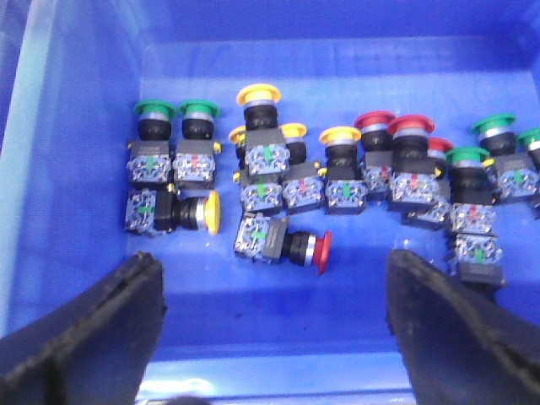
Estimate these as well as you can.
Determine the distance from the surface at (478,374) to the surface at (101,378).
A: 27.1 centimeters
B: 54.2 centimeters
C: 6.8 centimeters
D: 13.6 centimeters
C

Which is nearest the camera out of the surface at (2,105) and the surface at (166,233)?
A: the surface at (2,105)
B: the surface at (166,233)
A

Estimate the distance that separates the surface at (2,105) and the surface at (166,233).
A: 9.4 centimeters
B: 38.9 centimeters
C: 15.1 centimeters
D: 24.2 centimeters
C

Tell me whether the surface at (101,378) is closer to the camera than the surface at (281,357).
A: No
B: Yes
B

